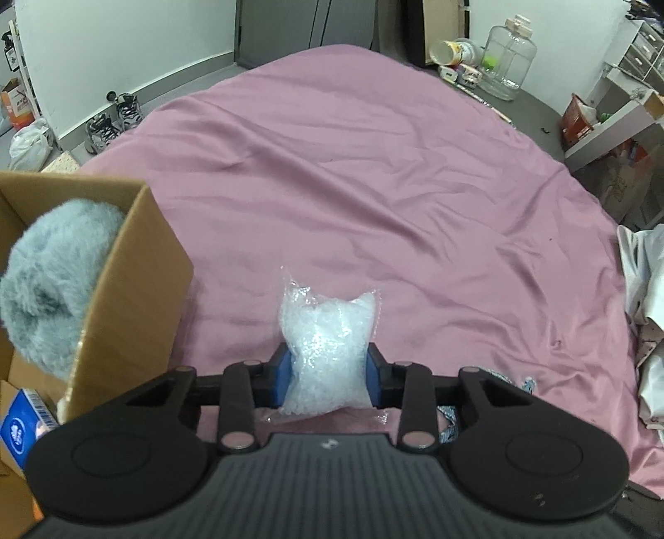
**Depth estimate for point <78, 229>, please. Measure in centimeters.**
10.0 centimeters

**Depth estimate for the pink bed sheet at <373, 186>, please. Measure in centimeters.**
25.3 centimeters

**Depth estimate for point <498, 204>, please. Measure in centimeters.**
27.6 centimeters

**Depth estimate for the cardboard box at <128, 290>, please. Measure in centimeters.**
10.6 centimeters

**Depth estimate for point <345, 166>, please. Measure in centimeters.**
25.8 centimeters

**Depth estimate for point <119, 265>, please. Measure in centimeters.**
9.8 centimeters

